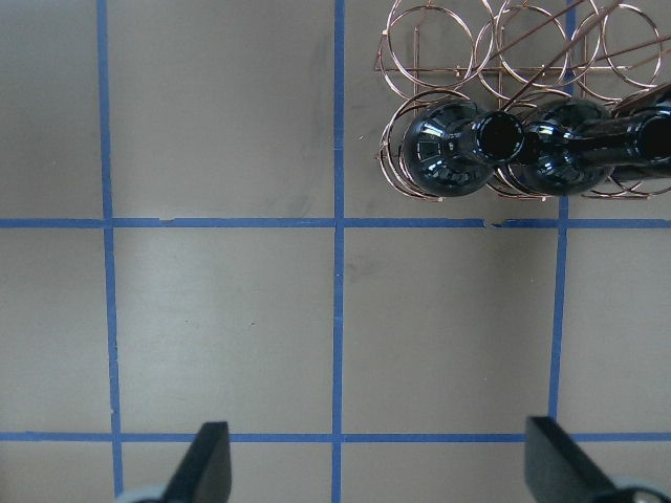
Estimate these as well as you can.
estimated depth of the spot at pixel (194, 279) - 52.0 centimetres
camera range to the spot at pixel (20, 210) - 51.2 centimetres
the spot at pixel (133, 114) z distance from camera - 50.2 centimetres
